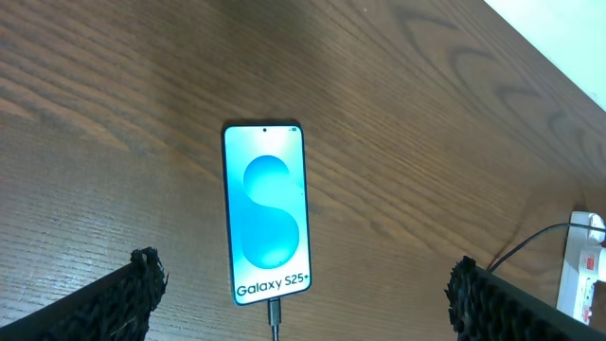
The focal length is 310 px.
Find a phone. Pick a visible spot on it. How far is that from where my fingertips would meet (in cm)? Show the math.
Where the fingertips would meet: at (302, 279), depth ≈ 9.5 cm
Phone: at (263, 150), depth ≈ 27.3 cm
Ahead = object depth - fingertip depth = 27.3 - 9.5 = 17.8 cm
Right of the fingertips ≈ -3.6 cm
Down from the fingertips ≈ -5.2 cm
Distance = √(ahead² + right² + down²) = √(17.8² + (-3.6)² + (-5.2)²) = 18.9 cm
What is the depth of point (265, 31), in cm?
28.3
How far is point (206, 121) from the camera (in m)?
0.261
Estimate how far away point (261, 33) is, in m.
0.282
